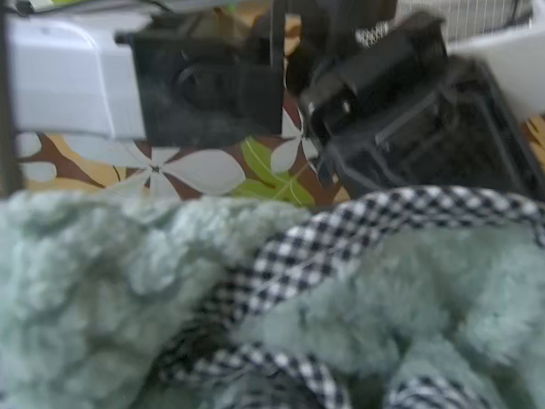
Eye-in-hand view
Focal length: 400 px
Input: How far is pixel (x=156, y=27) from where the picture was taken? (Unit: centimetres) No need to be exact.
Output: Around 21 cm
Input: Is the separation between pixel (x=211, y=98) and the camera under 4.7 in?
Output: No
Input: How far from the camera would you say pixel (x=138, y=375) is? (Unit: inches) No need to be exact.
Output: Around 3 in
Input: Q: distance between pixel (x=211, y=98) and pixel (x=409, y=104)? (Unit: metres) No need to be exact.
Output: Around 0.11 m
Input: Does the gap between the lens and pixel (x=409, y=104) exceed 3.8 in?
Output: Yes
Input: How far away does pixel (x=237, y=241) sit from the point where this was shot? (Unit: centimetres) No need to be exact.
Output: Around 7 cm
